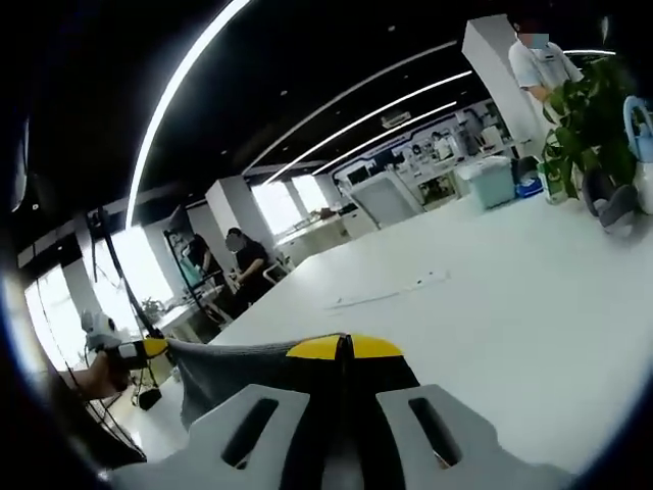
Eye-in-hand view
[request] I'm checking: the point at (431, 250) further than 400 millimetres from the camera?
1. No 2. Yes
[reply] 2. Yes
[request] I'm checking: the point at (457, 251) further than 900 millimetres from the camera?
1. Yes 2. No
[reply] 2. No
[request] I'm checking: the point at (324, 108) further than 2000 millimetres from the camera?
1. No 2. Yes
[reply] 2. Yes
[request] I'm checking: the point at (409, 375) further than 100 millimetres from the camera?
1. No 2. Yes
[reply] 1. No
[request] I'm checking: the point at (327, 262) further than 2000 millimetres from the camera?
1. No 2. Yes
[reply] 1. No
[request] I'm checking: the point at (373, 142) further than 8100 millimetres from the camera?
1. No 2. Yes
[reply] 1. No
